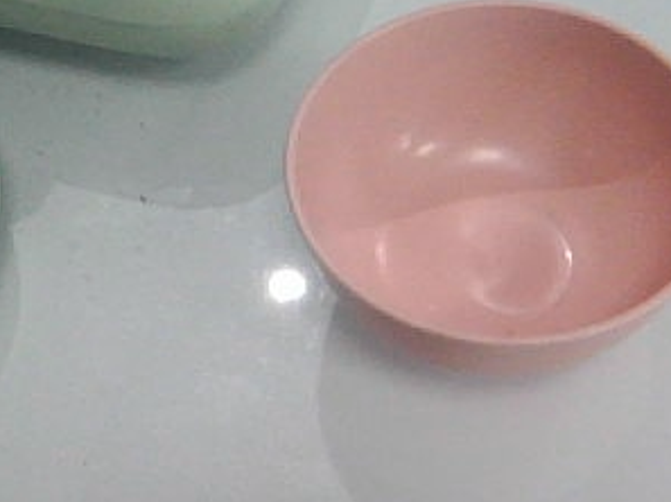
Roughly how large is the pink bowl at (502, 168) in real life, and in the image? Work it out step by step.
Physical size ≈ 12.8 cm
Edge pixels: (351, 49), (658, 301)
Size in the image = √((658 - 351)² + (301 - 49)²) = 397 px
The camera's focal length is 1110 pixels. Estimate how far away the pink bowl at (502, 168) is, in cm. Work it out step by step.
Distance = focal length × physical size / size in the image = 1110 × 12.8 / 397 = 35.8 cm
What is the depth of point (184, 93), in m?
0.433
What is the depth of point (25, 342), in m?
0.380
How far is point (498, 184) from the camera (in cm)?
39.0
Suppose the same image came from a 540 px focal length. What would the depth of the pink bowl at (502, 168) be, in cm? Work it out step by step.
Distance = focal length × physical size / size in the image = 540 × 12.8 / 397 = 17.4 cm
